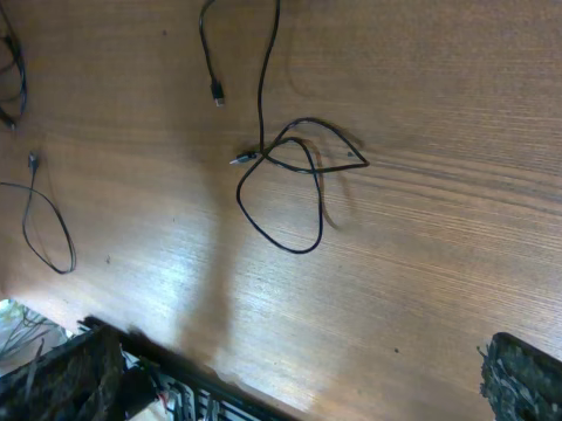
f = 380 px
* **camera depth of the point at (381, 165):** 340 mm
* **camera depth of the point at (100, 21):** 510 mm
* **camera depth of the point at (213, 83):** 425 mm
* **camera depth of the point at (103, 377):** 90 mm
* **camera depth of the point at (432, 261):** 334 mm
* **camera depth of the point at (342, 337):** 410 mm
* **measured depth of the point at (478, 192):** 299 mm
